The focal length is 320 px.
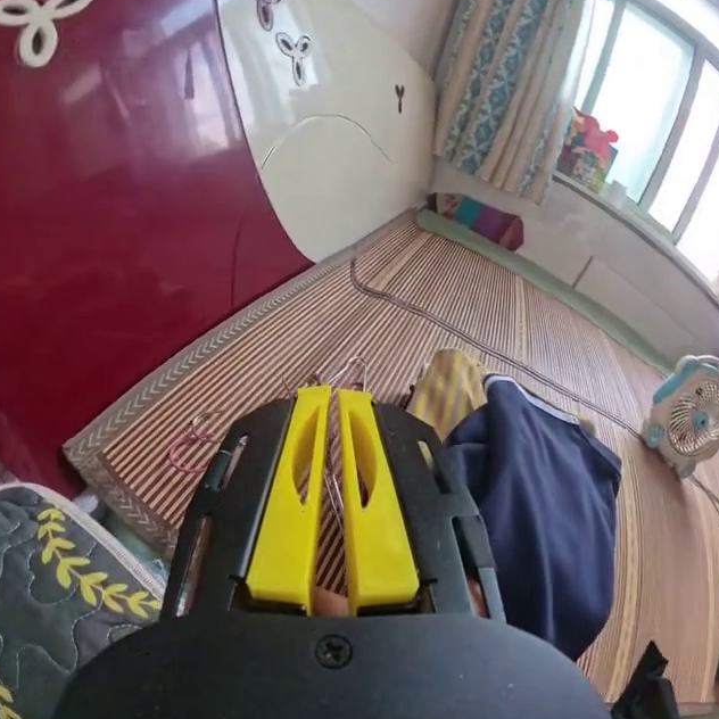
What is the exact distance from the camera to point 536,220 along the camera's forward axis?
5.205 feet

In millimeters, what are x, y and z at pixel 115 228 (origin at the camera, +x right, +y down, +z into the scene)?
(-246, -146, 259)

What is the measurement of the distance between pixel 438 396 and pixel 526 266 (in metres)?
1.526

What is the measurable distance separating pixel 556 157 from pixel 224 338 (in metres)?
1.823

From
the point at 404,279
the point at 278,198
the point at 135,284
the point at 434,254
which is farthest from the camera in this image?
the point at 434,254

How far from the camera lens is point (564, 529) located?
0.880 feet

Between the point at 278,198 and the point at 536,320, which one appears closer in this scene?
the point at 278,198

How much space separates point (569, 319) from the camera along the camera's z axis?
127.4cm

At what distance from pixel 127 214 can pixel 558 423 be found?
582mm

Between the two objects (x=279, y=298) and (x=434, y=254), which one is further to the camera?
(x=434, y=254)

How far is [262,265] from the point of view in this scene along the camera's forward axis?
0.529m

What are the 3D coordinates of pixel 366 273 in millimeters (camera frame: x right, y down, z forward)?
(24, -259, 954)

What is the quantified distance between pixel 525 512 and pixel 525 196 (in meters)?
1.768

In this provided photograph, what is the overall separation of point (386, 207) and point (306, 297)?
0.592 m

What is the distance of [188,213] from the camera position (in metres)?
0.349

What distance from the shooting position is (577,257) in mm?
1586

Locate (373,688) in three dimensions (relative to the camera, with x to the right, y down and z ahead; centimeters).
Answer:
(0.4, 5.3, 3.4)

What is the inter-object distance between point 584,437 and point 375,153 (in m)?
0.893

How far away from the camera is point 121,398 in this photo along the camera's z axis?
1.009 feet

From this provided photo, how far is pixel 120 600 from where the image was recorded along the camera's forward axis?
14.1 cm

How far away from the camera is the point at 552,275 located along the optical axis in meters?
1.669

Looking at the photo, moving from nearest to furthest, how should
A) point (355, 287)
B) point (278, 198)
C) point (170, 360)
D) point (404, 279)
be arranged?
point (170, 360) < point (278, 198) < point (355, 287) < point (404, 279)

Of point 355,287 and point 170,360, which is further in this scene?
point 355,287
